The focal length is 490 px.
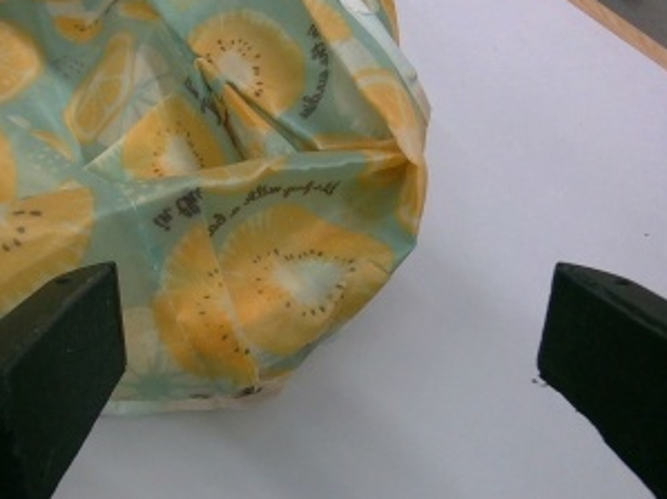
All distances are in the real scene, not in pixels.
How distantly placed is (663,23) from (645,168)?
1979mm

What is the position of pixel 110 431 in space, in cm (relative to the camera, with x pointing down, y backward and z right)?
(6.0, -15.2, -7.3)

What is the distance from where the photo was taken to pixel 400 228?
0.438 ft

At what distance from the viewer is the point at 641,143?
32.6 cm

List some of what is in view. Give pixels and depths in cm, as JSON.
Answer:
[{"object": "bag", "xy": [108, 197], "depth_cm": 9.7}]

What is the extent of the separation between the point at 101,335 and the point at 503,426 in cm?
17.0

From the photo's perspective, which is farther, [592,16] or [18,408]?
[592,16]

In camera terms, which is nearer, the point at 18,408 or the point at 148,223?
the point at 18,408

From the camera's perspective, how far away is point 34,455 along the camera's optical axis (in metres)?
0.06

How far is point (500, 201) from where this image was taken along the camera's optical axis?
26.1 cm

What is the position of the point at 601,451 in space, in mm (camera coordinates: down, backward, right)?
(83, -209, 109)

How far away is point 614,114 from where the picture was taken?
33.2cm

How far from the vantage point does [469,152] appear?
0.27 metres

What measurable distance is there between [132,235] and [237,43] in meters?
0.10

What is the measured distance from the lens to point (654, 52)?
0.42 metres

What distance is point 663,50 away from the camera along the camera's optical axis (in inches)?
16.79

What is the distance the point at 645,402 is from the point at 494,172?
0.686ft

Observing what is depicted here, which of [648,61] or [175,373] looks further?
[648,61]
